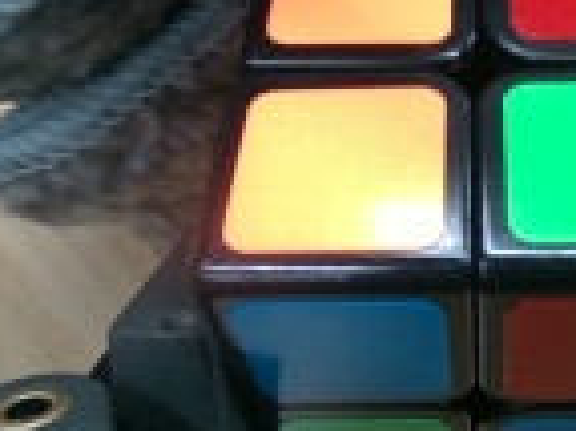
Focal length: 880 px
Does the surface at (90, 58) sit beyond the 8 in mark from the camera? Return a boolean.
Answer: False
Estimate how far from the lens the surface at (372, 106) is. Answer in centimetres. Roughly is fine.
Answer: 7 cm.
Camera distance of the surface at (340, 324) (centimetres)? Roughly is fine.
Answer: 7 cm.
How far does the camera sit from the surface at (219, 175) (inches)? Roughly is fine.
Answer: 3 in.
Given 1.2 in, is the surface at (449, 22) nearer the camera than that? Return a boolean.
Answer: False
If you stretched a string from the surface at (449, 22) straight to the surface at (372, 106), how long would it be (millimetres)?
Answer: 11 mm.
